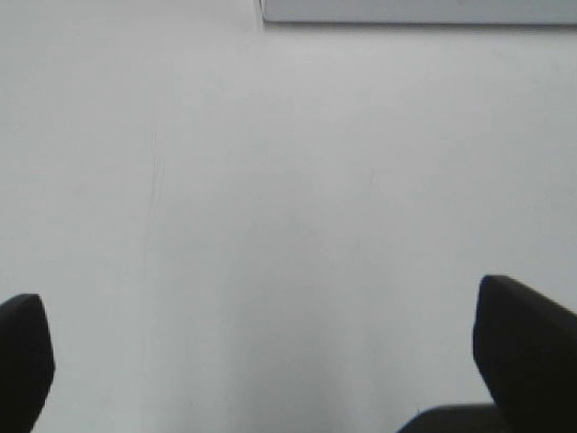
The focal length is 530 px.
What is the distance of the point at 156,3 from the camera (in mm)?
510

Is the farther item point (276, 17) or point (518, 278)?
point (276, 17)

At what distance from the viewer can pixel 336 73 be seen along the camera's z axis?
1.584 ft

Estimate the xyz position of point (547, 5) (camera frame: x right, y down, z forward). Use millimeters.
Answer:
(232, -189, 481)

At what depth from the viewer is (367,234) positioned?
15.98 inches

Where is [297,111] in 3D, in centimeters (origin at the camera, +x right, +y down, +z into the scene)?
(0.8, -9.2, 45.8)

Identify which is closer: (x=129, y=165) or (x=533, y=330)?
(x=533, y=330)

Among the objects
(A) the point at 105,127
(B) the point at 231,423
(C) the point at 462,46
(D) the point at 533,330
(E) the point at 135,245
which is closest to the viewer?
(D) the point at 533,330

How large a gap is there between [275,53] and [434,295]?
26.0 centimetres

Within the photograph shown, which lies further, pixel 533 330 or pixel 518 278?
pixel 518 278

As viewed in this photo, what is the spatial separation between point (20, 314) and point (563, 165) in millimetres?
450

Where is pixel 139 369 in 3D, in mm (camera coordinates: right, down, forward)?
(-97, 99, 345)

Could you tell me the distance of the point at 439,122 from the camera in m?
0.464

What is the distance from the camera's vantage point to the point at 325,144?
44.4 centimetres

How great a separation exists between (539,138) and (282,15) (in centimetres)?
24.7

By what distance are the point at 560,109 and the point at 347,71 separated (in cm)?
19.1

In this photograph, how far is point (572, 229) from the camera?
42.1 centimetres

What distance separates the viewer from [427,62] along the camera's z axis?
497 mm

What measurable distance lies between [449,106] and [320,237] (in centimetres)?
18.0

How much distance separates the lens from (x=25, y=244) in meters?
0.380

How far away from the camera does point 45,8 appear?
19.56 inches

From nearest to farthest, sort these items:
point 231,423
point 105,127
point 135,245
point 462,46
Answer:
point 231,423
point 135,245
point 105,127
point 462,46

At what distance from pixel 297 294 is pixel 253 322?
1.45 inches
